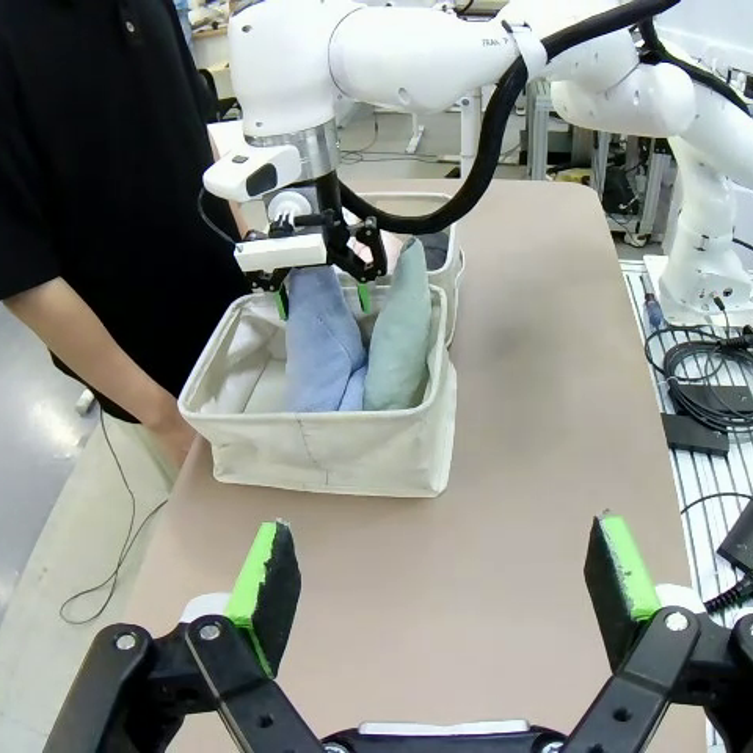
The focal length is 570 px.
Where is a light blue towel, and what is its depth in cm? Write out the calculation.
Position in the image: (327, 356)
Edge pixels: (286, 339), (361, 339)
Size in pixels = 361 − 286 = 75 px
Actual size ≈ 8.4 cm
Distance = focal length × actual size ÷ size in pixels = 570 × 8.4 ÷ 75 = 63.8 cm
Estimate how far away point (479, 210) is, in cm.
107.6
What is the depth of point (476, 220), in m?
1.051
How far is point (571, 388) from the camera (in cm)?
72.9
